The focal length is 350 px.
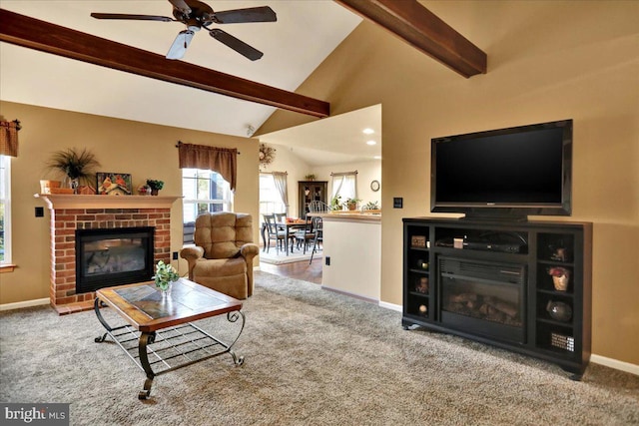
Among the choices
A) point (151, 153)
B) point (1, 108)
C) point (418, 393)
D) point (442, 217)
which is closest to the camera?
point (418, 393)

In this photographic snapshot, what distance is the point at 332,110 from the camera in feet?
14.6

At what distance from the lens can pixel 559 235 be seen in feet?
8.30

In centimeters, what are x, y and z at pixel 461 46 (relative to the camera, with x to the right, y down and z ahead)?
(113, -132, 275)

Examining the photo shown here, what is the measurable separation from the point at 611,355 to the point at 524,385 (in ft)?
2.74

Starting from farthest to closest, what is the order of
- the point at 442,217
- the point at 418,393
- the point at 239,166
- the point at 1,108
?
the point at 239,166, the point at 1,108, the point at 442,217, the point at 418,393

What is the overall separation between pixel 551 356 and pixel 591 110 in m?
1.80

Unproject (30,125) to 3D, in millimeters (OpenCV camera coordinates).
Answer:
(-3263, -992, 3910)

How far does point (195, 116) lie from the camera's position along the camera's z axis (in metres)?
4.95

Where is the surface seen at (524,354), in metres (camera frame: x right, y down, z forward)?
(1.50, 1.04, 2.53)

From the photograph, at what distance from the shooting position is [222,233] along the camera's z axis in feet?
15.4

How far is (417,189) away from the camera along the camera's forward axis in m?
3.56

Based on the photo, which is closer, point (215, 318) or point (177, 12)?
point (177, 12)

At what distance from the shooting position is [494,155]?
2783mm

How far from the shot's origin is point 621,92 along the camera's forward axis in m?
2.42

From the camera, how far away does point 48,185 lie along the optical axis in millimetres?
3809

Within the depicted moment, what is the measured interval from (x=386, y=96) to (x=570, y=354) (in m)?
2.86

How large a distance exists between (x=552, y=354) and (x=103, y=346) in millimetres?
3403

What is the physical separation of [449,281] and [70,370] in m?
2.94

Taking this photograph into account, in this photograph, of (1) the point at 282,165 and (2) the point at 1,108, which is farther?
(1) the point at 282,165

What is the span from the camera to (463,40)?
2.78m

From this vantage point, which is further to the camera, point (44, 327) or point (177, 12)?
point (44, 327)

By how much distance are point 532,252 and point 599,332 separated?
793 millimetres
